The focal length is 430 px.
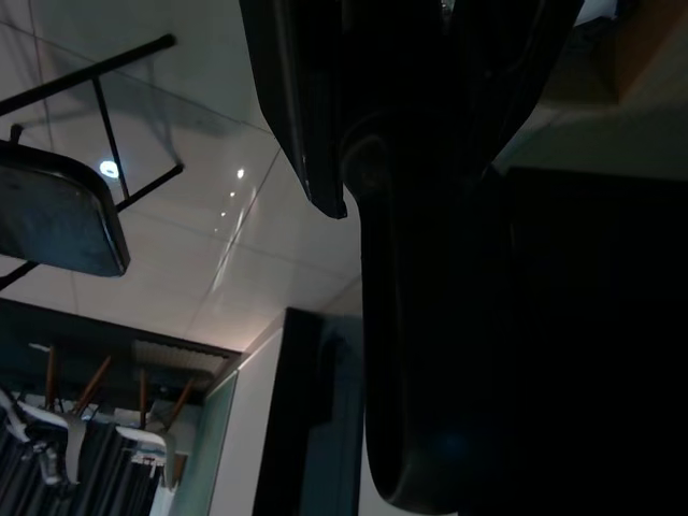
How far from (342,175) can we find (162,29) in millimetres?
972

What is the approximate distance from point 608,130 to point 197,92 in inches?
37.27

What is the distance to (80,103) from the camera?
101.9 centimetres

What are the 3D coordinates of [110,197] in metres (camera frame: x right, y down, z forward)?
(-0.437, -0.127, 0.791)

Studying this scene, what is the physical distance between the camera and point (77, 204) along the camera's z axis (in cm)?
75.1

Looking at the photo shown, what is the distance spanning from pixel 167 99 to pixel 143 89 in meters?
0.053

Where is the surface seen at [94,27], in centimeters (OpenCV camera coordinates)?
(-50.8, -48.2, 85.8)

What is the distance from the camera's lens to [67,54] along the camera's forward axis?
0.909 m

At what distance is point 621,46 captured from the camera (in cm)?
73.5

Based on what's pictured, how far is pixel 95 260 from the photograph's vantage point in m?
0.916

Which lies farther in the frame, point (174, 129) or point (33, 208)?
point (174, 129)

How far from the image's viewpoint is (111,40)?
2.885ft

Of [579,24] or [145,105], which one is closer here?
[579,24]

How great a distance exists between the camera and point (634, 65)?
70.8 cm

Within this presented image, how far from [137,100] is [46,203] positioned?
0.374 meters

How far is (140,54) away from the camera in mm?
810

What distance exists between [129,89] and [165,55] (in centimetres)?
14.5

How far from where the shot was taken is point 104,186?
76.1cm

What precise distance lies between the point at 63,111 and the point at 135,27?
34.4cm

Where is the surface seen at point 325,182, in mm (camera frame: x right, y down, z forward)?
(-4, -16, 81)
